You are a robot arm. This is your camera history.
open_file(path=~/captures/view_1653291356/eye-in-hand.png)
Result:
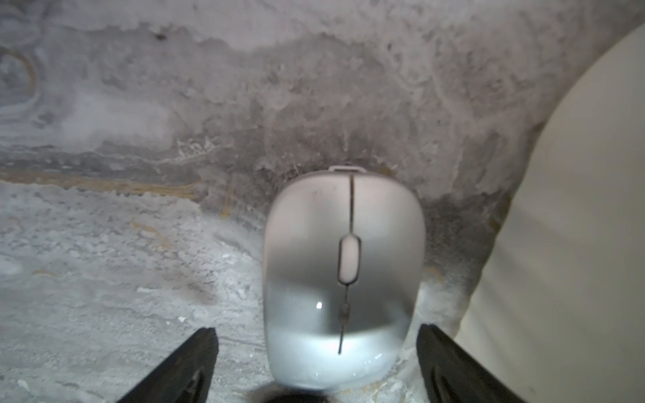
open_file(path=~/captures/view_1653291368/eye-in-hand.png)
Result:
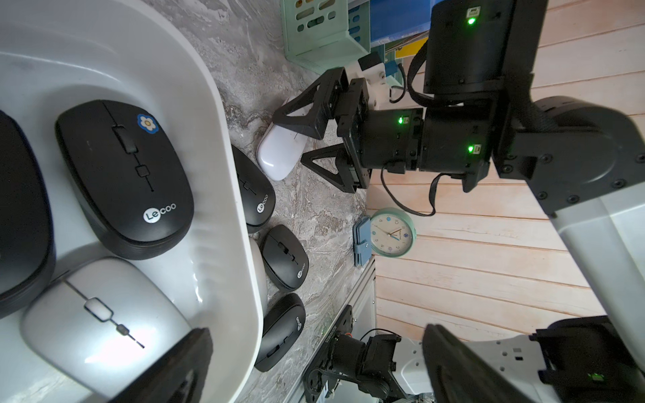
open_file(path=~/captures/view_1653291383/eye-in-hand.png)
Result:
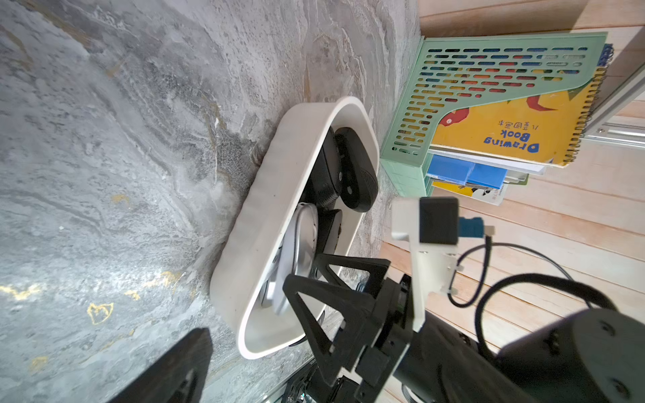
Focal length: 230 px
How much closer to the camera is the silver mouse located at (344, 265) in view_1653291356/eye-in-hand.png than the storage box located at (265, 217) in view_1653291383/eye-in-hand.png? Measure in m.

0.113

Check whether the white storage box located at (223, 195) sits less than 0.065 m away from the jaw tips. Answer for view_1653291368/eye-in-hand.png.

no

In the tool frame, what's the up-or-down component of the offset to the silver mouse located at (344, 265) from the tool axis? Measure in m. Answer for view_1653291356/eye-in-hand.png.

up by 0.041

